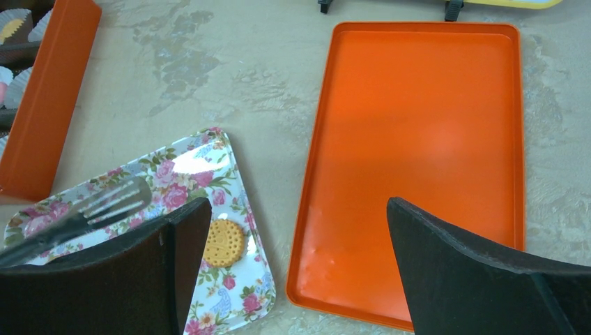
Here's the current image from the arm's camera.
Out of the yellow patterned cookie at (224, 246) and the floral tray at (189, 170), which is farther from where the gripper's fingertips are?
A) the yellow patterned cookie
B) the floral tray
Answer: B) the floral tray
Taking the yellow patterned cookie as the fixed target, in which direction, right or left, must the orange lid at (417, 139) travel within the frame?
A) left
B) right
Answer: A) left
Starting from the yellow patterned cookie, which way in the image do you go to reach the orange lid: up or down?
A) up
B) down
Answer: A) up
